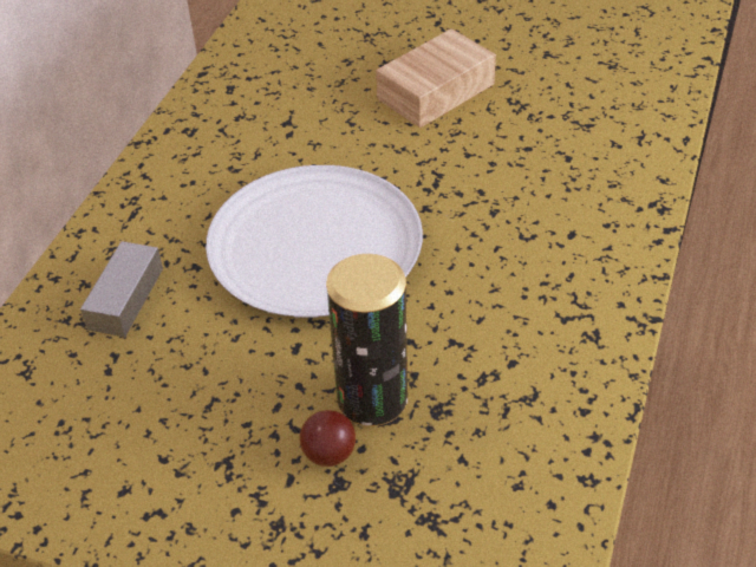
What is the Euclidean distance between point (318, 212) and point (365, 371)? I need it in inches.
10
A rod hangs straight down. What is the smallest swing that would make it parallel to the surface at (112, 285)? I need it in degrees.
90
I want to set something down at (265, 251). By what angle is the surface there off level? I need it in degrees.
0
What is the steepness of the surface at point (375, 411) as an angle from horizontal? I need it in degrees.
90
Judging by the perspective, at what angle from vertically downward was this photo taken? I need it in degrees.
43
